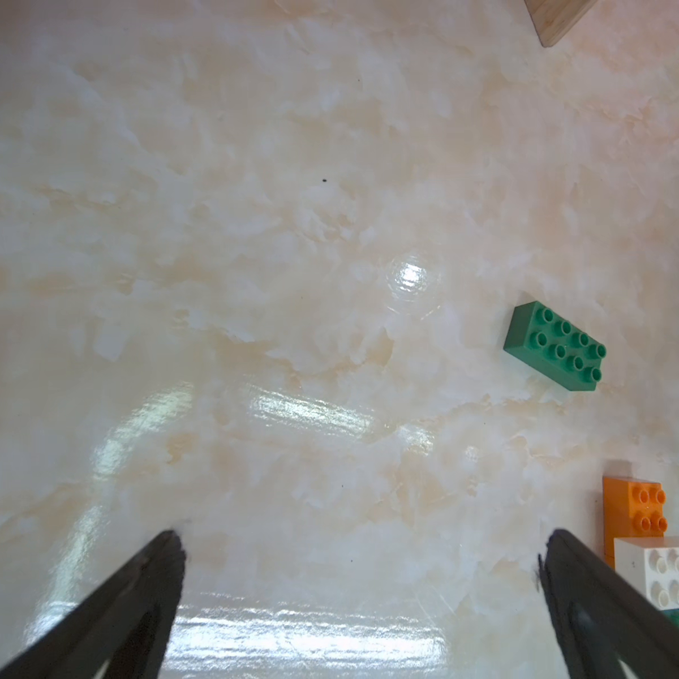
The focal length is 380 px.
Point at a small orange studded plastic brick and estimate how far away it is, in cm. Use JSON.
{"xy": [636, 498], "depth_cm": 24.8}
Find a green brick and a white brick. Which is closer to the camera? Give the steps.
Green brick: pixel (549, 345), depth ≈ 24.5 cm
White brick: pixel (670, 567), depth ≈ 22.1 cm
Depths: 22.1 < 24.5
Answer: white brick
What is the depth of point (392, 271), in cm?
23.2
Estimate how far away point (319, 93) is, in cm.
23.2
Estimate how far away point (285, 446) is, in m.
0.196
